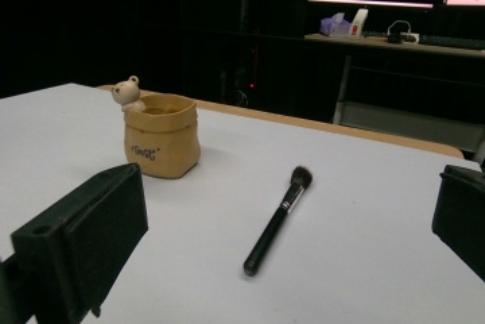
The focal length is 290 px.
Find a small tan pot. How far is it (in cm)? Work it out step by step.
Pixel: (160, 138)
Endpoints: (125, 136), (197, 136)
Size in the image = 197 − 125 = 72 px
Physical size ≈ 7.5 cm
Depth = focal length × physical size / size in the image = 290 × 7.5 / 72 = 30.2 cm
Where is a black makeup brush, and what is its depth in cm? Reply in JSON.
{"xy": [301, 178], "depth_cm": 31.1}
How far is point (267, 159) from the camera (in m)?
0.38
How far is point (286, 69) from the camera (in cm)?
185.3
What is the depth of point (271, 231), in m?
0.24
